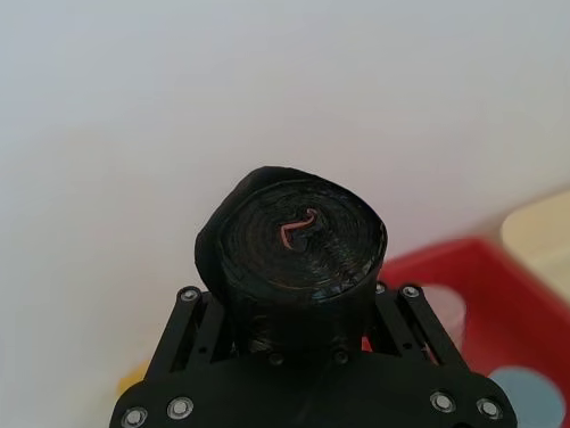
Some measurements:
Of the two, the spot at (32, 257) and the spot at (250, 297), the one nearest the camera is the spot at (250, 297).
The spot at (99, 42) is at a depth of 27.9cm.
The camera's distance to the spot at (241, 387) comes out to 10.5cm.
